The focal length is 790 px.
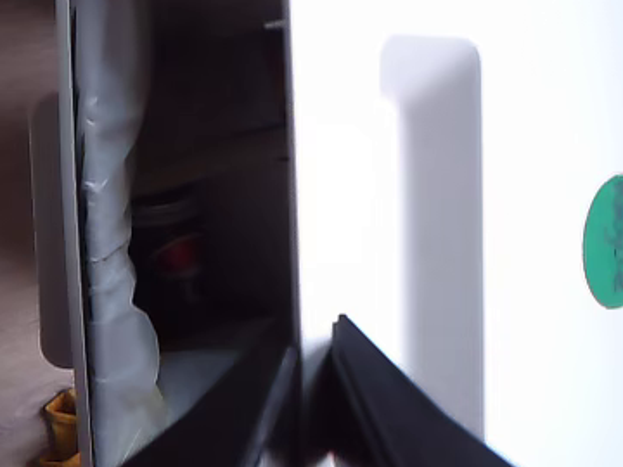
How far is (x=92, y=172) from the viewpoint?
0.815ft

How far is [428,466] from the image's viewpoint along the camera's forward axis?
0.281ft

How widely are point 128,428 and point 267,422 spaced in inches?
7.23

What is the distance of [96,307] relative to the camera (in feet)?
0.83

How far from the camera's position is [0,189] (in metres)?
0.87

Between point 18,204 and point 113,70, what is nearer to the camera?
point 113,70

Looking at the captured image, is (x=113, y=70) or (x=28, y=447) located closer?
(x=113, y=70)

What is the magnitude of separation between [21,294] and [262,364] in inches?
33.36

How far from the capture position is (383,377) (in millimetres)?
107

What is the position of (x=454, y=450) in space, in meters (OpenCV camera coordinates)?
(0.016, 0.024, 0.089)

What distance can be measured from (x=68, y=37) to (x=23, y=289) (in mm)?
709

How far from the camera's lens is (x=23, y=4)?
2.792 feet

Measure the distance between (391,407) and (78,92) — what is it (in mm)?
183

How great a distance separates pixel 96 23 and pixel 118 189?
55mm

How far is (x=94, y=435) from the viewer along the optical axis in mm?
258

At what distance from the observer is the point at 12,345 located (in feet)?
2.95

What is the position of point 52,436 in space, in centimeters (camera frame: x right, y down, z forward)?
(-29.7, 23.3, 92.5)

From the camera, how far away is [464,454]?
0.09 metres

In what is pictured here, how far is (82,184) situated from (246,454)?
17.6 centimetres

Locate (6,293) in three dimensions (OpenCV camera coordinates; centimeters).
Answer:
(-34.2, 6.6, 88.7)
